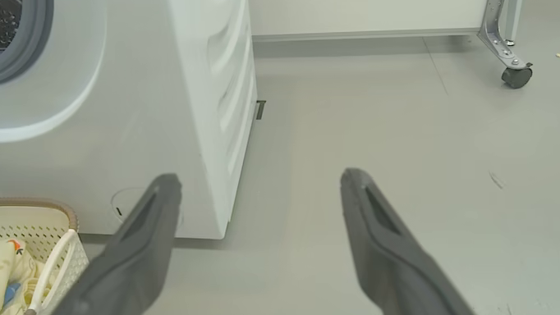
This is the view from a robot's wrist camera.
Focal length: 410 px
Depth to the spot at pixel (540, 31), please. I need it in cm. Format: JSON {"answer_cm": 114.2}
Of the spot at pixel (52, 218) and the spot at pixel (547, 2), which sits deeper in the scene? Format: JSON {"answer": "spot at pixel (547, 2)"}
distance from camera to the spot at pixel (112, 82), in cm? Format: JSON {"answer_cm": 44.5}
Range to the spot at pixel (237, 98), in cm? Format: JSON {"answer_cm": 69.1}
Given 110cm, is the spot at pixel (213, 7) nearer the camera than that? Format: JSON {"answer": true}
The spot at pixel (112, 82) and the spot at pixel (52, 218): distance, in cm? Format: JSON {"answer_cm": 23.4}
